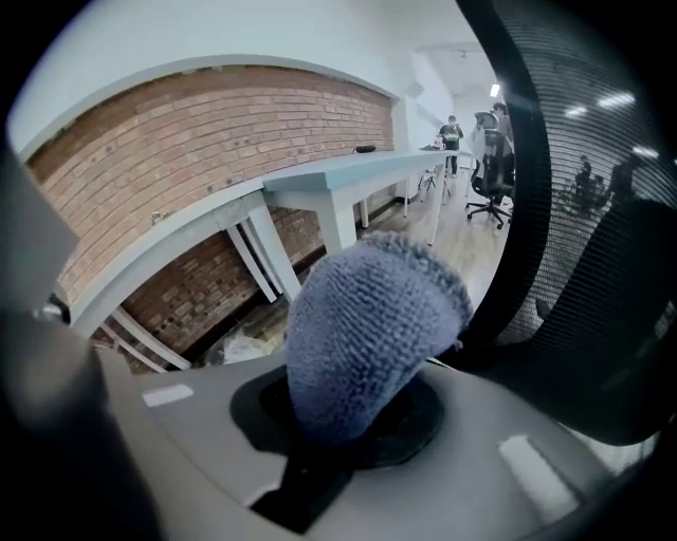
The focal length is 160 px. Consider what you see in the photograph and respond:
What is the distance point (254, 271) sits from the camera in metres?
0.899

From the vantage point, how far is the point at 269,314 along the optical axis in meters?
0.983

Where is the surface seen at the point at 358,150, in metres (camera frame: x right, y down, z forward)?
(0.133, -0.927, 1.092)

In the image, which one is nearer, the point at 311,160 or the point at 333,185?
the point at 333,185

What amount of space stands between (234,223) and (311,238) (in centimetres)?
94.8

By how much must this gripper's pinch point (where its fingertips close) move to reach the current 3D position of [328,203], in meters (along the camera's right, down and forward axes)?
(-0.015, -0.164, 0.155)

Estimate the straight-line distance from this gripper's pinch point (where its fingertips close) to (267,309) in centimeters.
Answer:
106.2

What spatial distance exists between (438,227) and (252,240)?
1698 mm

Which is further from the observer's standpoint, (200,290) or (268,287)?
(268,287)

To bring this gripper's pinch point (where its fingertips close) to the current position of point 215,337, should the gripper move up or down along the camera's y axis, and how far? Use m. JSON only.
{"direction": "down", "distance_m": 0.403}

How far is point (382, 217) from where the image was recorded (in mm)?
1846

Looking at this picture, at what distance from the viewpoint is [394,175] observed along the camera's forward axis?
36.8 cm

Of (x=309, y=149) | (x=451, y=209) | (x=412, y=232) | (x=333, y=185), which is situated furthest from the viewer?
(x=451, y=209)

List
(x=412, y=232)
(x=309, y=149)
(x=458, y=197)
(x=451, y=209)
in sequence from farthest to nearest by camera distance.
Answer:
(x=458, y=197), (x=451, y=209), (x=412, y=232), (x=309, y=149)

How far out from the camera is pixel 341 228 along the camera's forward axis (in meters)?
0.292

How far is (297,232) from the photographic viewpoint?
1148 millimetres

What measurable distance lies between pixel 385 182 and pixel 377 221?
4.891 ft

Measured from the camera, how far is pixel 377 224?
1.714 m

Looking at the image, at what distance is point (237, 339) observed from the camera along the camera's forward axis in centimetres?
65.4

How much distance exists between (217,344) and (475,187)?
8.894 feet

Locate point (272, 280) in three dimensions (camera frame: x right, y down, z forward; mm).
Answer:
(-463, 82, 1031)

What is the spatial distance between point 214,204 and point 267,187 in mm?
120

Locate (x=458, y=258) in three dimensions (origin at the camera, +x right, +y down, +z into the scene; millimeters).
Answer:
(947, -81, 1127)

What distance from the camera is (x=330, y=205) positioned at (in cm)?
26.2

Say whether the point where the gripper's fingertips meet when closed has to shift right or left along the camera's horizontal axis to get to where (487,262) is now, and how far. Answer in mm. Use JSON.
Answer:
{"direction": "right", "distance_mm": 1188}

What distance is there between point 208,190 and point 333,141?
98.5 centimetres
